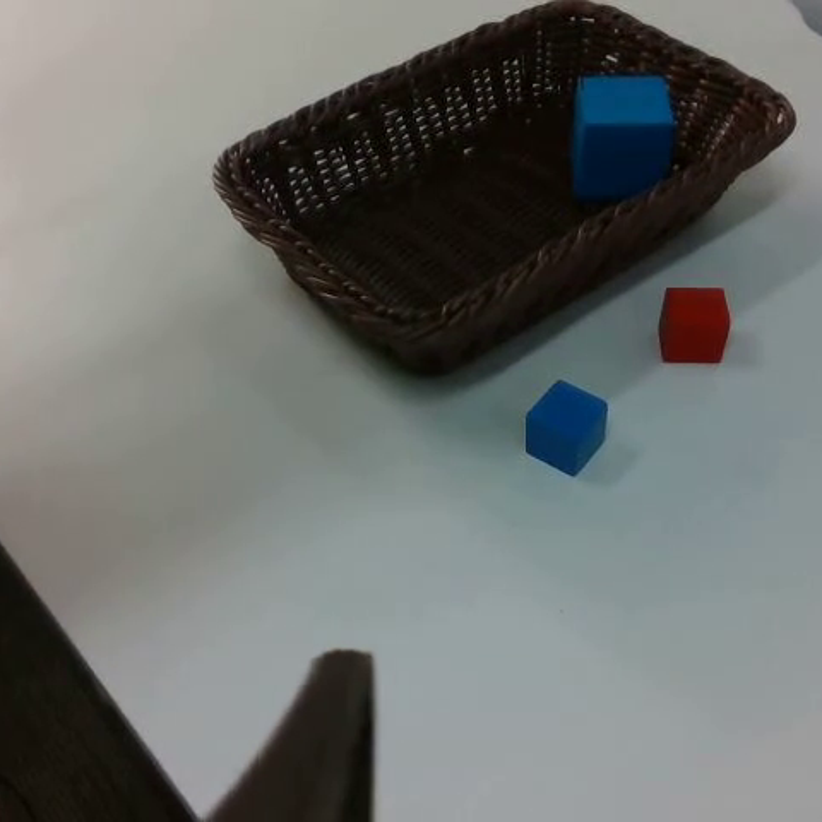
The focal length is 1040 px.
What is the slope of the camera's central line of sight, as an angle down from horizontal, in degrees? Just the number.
47
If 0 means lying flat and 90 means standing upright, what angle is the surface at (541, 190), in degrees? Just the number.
0
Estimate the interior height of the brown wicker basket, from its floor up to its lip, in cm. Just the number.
5.8
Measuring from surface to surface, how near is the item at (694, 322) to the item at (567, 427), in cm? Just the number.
6.9
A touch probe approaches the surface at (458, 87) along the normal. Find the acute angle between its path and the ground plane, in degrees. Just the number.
17
